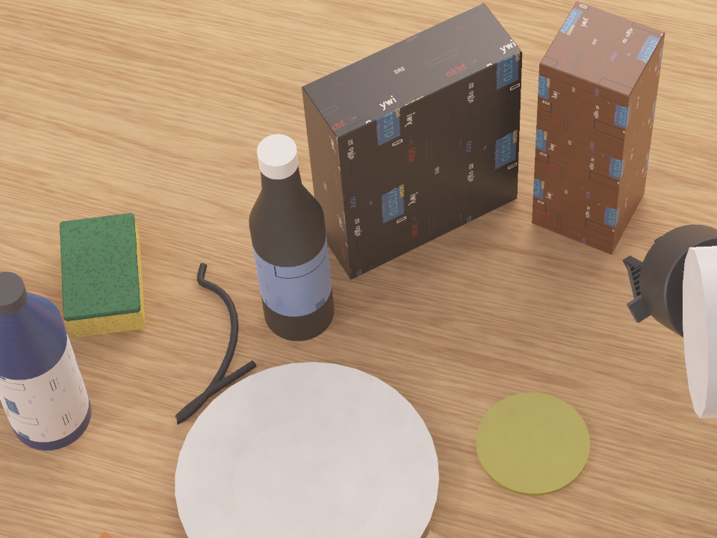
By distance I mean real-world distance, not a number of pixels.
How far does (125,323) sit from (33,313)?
0.177 metres

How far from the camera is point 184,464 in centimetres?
157.5

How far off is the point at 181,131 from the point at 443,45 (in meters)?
0.323

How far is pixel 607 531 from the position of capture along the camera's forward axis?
1.542 meters

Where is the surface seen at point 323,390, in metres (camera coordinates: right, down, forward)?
(-0.029, 0.100, 1.610)

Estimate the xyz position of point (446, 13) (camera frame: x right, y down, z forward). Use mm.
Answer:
(82, -240, 1837)

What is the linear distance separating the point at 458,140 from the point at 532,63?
0.758ft

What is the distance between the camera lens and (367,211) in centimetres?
161.0

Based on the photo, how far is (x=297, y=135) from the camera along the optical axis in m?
1.768

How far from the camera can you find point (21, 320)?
147.3 cm

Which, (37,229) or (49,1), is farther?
(49,1)

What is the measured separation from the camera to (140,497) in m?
1.578

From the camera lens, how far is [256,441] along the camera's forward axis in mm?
1596

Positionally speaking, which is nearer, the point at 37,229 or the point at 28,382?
the point at 28,382

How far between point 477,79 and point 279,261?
0.212 m

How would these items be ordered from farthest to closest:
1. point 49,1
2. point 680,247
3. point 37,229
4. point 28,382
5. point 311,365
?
point 49,1, point 37,229, point 311,365, point 28,382, point 680,247

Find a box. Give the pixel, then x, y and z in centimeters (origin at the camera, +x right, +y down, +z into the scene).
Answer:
(415, 139), at (4.6, -10.4, 156.5)

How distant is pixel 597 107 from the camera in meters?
1.526
